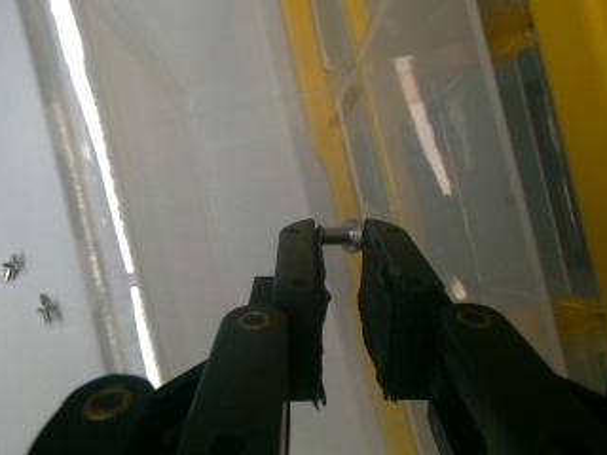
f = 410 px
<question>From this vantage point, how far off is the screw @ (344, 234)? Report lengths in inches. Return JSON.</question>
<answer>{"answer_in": 5}</answer>
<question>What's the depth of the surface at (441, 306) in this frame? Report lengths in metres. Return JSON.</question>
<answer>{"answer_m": 0.08}</answer>
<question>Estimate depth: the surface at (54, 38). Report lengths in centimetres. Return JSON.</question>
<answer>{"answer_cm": 26}</answer>
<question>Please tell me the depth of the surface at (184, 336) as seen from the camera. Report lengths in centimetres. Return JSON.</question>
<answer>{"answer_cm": 26}</answer>
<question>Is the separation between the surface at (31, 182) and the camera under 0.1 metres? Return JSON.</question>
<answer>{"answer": false}</answer>
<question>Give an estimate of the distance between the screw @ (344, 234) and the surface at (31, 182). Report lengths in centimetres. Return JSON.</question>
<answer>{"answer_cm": 22}</answer>
